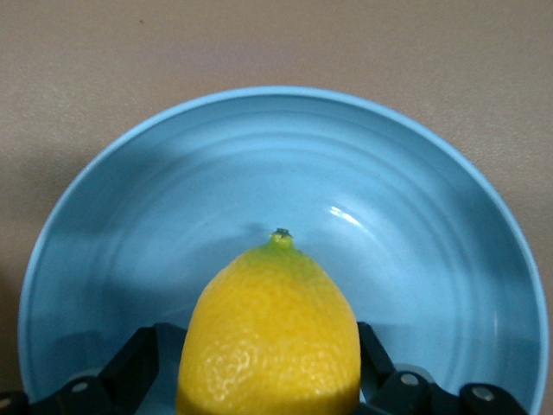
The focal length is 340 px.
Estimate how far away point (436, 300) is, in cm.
13.4
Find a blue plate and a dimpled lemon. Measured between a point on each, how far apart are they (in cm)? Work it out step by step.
Blue plate: at (285, 181), depth ~ 13.2 cm
Dimpled lemon: at (269, 329), depth ~ 9.2 cm
Offset across the image ~ 4.4 cm
Depth offset = 13.2 - 9.2 = 4.0 cm
Distance = sqrt(offset across the image**2 + depth offset**2) = sqrt(4.4**2 + 4.0**2) = 5.9 cm
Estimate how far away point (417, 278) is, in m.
0.13
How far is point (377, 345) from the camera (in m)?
0.13
